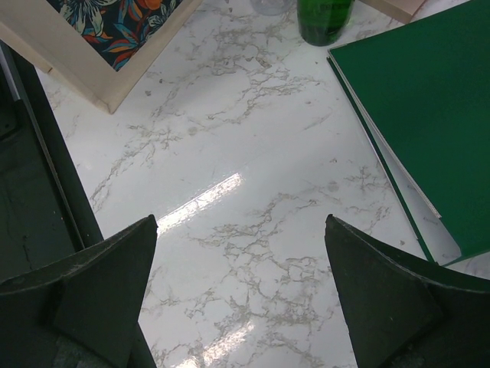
### What's the lateral misalignment of the green bottle located at x=322, y=18 relative to the jaws? Use millimetres. Tell me briefly.
Just about 98 millimeters right.

### how far ahead along the gripper direction is the green bottle located at x=322, y=18
Use millimetres. Tell me briefly.
About 298 millimeters along the axis.

